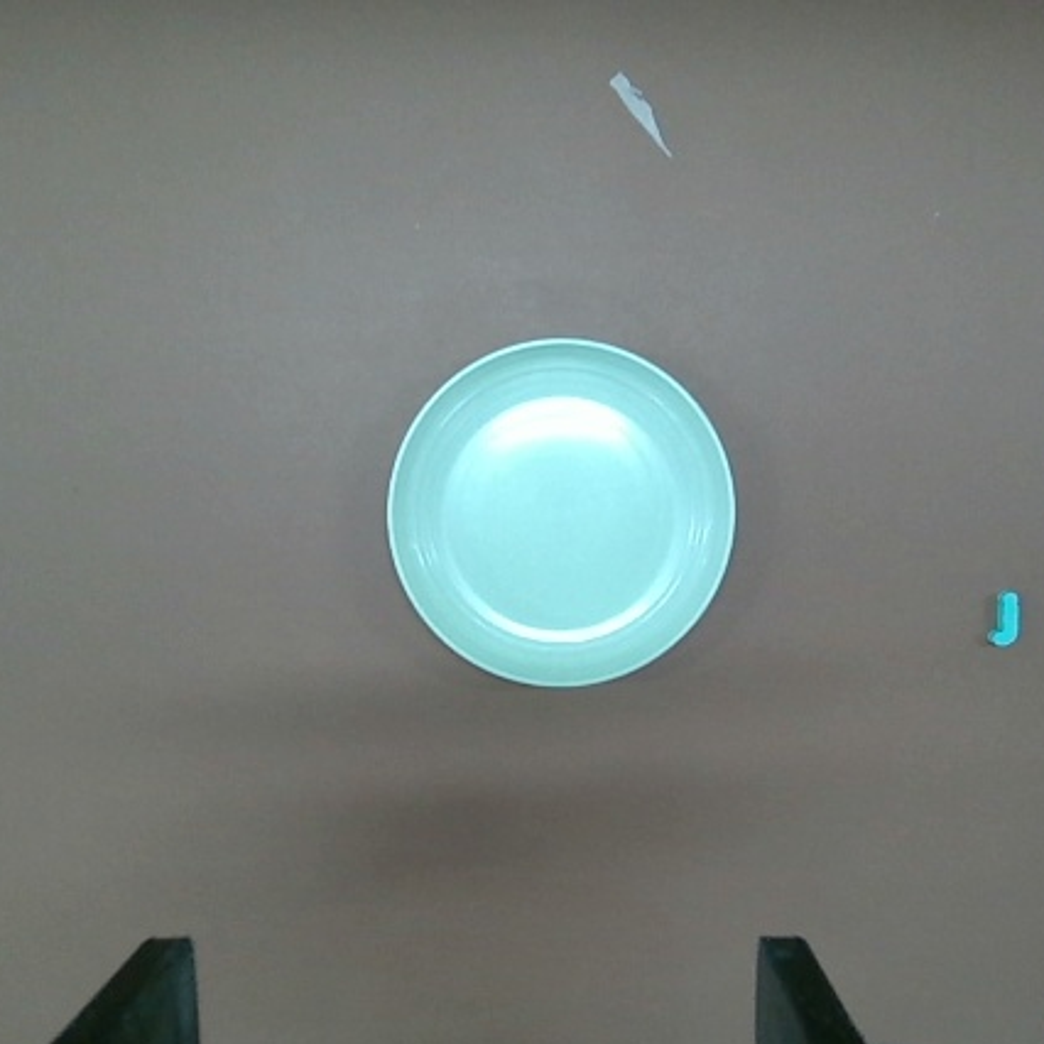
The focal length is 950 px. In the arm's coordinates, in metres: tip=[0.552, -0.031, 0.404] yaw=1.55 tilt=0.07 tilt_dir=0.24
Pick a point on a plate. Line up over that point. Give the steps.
Plate: at (562, 484)
Where the gripper would land: (510, 598)
Gap right in the picture ≈ 0.033 m
Gap up in the picture ≈ 0.067 m
Picture right, in the arm's axes = (cos(yaw), sin(yaw)) = (cos(1.55), sin(1.55)) = (0.021, 1.000)
Picture up, in the arm's axes = (-sin(yaw), cos(yaw)) = (-1.000, 0.021)
Move = gap right × picture right + gap up × picture up = 0.033 × (0.021, 1.000) + 0.067 × (-1.000, 0.021) = (-0.066, 0.034) m
Target = tip + move = (0.552, -0.031) + (-0.066, 0.034) = (0.486, 0.003) m
Distance to move = √((-0.066)² + 0.034²) = 0.074 m
Lined up to begin with (within 0.02 m)? 0.074 ≥ 0.02, so no
